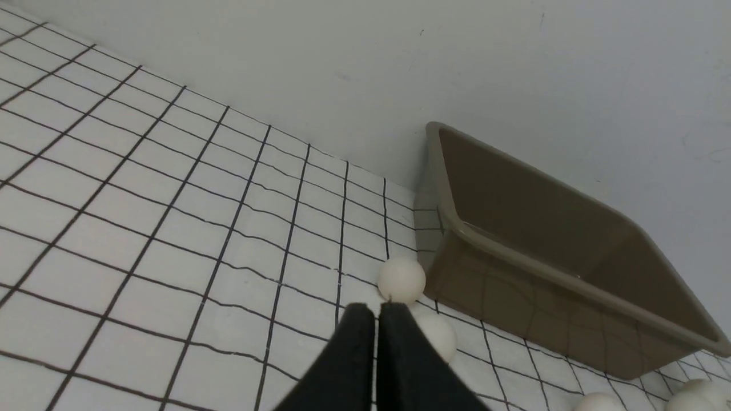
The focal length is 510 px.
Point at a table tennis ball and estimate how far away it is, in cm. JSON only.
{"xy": [402, 278], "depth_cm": 42.1}
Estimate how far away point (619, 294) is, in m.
0.582
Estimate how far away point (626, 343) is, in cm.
46.5
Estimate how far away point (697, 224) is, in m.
0.625
